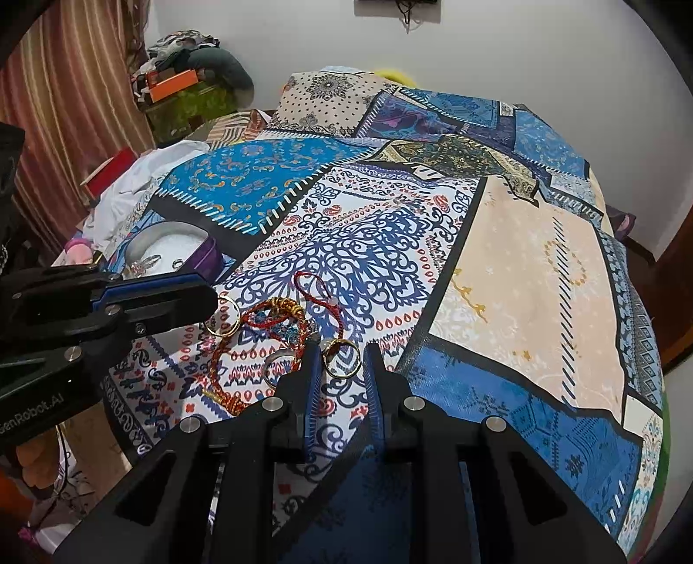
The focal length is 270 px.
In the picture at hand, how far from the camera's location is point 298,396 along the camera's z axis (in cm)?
8.4

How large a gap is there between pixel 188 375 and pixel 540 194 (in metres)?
0.420

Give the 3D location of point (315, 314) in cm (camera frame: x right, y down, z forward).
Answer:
(-1.6, 1.7, 13.7)

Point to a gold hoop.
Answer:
(225, 319)

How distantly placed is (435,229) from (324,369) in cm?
11.8

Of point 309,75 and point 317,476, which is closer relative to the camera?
point 317,476

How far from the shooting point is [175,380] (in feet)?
0.356

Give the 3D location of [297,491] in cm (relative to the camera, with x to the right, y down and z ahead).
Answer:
(-1.7, 7.6, 7.5)

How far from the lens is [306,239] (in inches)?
8.92

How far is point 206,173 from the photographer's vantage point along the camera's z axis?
0.943 feet

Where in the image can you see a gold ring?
[342,355]

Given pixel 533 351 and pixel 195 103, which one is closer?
pixel 533 351

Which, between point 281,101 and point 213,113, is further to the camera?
point 213,113

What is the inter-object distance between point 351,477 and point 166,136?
1912mm

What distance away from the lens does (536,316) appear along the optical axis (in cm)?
14.3

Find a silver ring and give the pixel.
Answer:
[276,367]

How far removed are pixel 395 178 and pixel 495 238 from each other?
12.7 centimetres

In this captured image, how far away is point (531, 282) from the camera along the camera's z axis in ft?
0.540

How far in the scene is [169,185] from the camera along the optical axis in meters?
0.291

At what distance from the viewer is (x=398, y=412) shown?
0.077 meters
